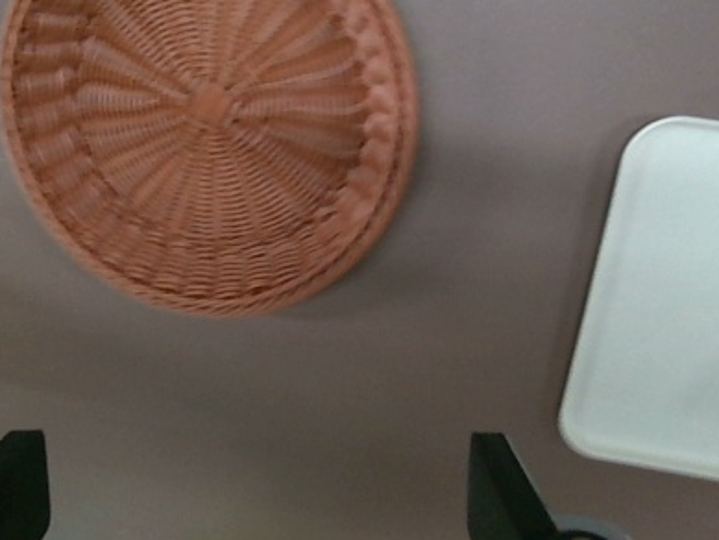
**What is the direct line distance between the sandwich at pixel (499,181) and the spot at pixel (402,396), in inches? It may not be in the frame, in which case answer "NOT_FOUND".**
NOT_FOUND

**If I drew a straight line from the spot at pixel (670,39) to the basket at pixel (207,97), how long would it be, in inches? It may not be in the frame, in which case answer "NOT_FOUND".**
Close to 12.4 inches.

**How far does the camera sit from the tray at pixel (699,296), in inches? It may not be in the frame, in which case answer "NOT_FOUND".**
Around 20.8 inches.

